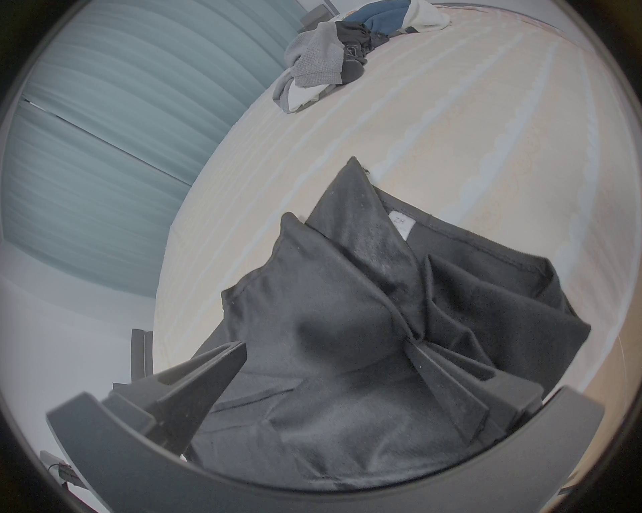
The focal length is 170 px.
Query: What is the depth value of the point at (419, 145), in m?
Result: 0.124
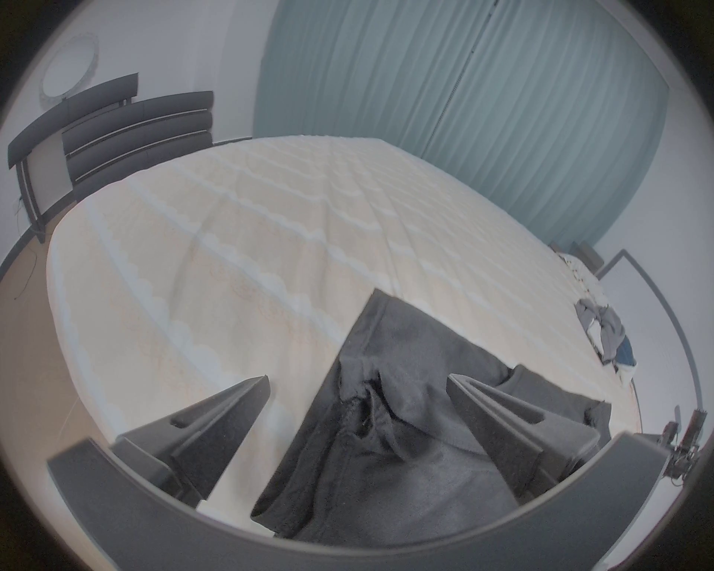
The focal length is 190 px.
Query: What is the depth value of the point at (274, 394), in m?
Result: 0.102
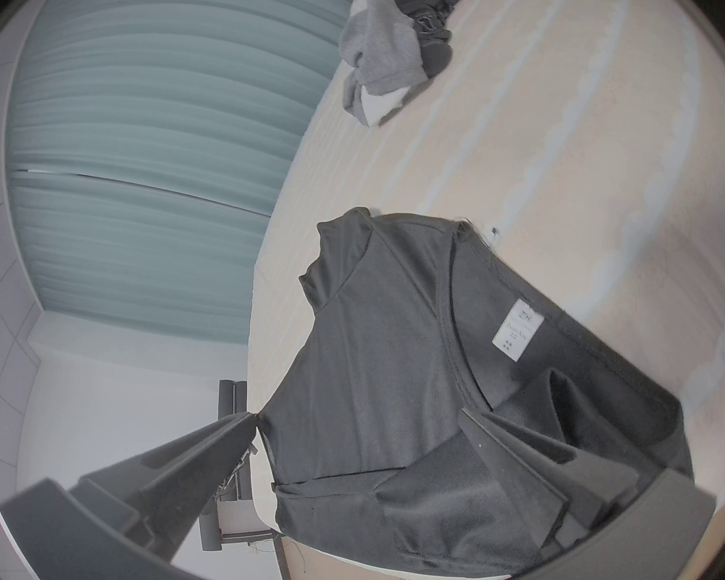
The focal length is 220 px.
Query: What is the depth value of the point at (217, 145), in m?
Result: 1.062
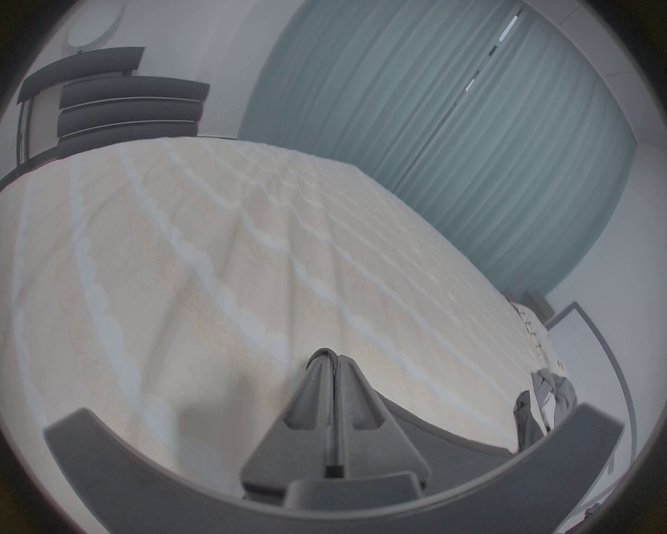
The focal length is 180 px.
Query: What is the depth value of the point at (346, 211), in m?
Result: 0.347
